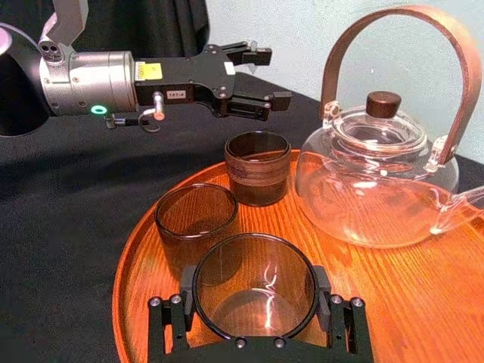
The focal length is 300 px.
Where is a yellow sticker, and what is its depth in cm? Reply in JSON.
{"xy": [147, 71], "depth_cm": 29.2}
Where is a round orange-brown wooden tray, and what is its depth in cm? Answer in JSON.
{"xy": [422, 291], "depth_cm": 23.4}
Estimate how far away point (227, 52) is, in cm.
33.3
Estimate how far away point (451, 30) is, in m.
0.194
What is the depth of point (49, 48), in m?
0.246
